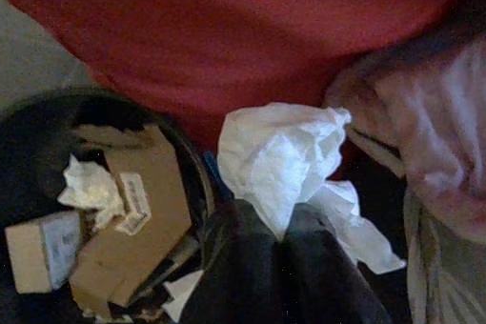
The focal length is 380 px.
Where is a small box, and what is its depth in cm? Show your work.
Location: (42, 244)
Edges: (11, 259), (79, 247)
Span in the image = sqrt((79 - 11)**2 + (259 - 247)**2) = 69 px
Physical span ~ 8.4 cm
Depth = focal length * physical span / span in the image = 380 * 8.4 / 69 = 46.3 cm
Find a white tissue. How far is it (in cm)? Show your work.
Location: (91, 189)
Edges: (64, 171), (120, 215)
Span in the image = sqrt((120 - 64)**2 + (215 - 171)**2) = 71 px
Physical span ~ 9.8 cm
Depth = focal length * physical span / span in the image = 380 * 9.8 / 71 = 52.5 cm
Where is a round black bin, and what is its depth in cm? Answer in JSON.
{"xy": [8, 170], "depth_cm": 46.0}
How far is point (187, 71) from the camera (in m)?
0.277
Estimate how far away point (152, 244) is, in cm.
48.9
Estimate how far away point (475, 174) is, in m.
0.244
